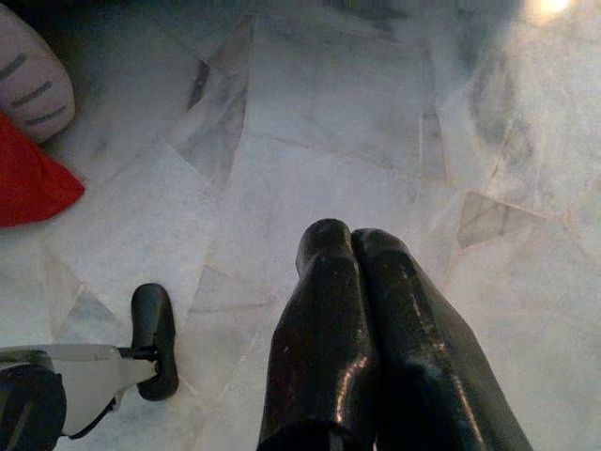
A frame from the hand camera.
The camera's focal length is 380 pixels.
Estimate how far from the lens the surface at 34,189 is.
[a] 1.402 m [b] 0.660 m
b
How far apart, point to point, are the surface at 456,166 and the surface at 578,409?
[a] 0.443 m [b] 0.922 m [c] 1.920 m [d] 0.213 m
a
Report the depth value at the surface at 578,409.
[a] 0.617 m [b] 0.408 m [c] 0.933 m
a
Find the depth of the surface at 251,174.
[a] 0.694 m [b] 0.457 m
a
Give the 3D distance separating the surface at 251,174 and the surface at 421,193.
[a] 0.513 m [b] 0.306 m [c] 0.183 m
b
